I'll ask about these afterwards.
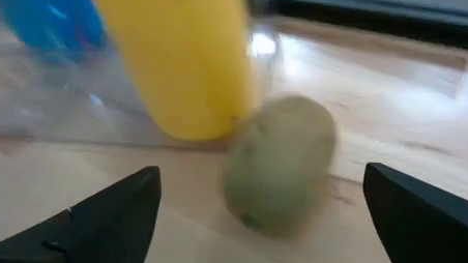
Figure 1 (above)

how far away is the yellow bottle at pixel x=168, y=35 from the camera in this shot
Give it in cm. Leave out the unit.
15
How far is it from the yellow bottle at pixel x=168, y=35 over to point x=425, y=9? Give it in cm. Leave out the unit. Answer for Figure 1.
19
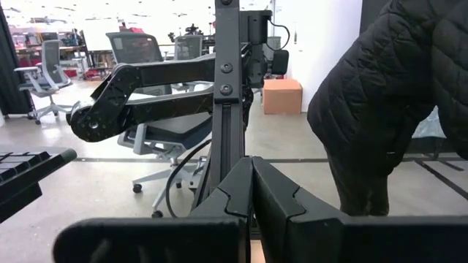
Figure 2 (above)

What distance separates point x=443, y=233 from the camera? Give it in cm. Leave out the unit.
3
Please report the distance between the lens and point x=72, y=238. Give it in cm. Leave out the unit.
3
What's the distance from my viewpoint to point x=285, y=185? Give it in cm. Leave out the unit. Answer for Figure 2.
7
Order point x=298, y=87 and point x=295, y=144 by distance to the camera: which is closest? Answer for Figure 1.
point x=295, y=144
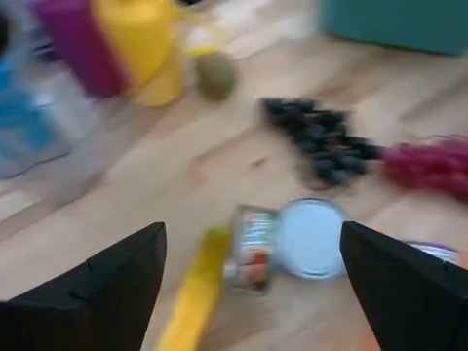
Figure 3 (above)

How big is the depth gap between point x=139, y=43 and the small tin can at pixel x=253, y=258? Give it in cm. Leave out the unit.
5
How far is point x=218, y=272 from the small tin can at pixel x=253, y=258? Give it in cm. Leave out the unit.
7
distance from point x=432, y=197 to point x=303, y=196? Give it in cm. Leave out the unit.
16
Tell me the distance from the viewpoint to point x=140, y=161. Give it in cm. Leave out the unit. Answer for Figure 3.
38
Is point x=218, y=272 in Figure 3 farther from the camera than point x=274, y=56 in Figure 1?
Yes
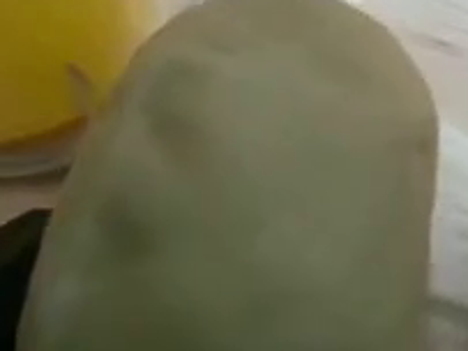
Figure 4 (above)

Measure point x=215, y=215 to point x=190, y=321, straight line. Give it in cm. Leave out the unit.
1
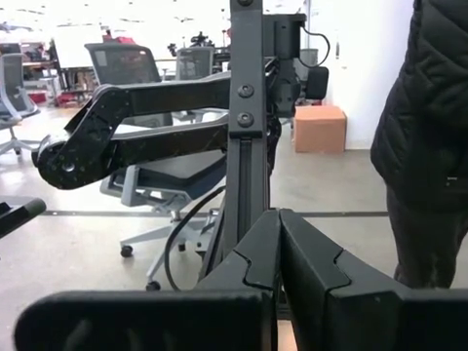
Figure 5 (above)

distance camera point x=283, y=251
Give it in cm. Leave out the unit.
9
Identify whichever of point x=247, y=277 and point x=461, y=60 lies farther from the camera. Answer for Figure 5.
point x=461, y=60
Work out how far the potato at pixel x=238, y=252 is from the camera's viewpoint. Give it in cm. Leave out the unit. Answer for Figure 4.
8
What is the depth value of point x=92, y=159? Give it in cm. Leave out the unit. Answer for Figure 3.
38
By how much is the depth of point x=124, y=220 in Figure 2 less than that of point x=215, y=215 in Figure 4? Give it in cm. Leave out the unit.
5
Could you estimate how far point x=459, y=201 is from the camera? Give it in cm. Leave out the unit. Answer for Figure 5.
64
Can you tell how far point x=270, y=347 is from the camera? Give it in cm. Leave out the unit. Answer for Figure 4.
8
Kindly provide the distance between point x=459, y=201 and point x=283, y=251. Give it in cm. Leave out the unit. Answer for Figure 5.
72
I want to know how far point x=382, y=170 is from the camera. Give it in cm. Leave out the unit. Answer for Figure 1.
10
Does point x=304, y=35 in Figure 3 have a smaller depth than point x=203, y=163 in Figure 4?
No
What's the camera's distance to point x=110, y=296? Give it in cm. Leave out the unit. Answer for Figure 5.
3
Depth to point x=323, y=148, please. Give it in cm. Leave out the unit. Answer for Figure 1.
15
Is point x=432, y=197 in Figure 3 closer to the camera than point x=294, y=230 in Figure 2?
No
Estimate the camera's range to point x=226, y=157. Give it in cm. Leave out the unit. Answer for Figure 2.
18
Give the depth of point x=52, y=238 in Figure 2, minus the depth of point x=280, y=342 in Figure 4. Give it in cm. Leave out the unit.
115
